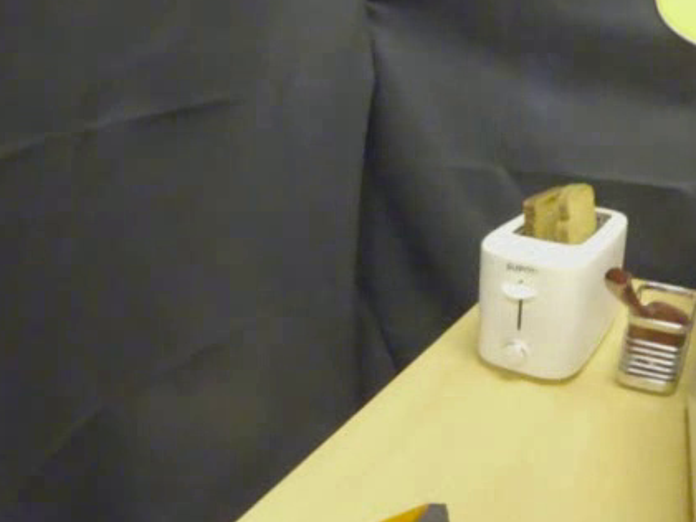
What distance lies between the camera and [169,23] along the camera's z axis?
650 mm

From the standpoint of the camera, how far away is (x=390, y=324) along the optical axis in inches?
44.62

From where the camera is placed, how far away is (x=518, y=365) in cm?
57.7

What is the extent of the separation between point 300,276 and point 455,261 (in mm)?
312

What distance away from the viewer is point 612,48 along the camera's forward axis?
0.755 meters

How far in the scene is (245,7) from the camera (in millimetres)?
729

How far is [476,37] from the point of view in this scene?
0.862 metres

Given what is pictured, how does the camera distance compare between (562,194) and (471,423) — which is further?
(562,194)

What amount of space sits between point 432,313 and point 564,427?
2.018 feet

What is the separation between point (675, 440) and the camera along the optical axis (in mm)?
427

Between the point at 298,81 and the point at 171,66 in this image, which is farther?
the point at 298,81

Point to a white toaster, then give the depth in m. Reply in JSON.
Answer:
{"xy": [549, 293], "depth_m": 0.523}

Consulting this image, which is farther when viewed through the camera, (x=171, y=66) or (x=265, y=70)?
(x=265, y=70)

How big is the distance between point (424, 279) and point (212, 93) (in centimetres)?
59.8

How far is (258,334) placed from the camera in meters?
0.890

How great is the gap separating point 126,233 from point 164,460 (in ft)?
1.266

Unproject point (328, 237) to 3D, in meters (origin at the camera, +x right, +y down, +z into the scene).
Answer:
(-0.038, -0.049, 0.971)

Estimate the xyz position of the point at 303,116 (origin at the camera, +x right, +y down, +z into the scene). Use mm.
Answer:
(-91, -270, 872)

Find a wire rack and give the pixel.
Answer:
(657, 336)
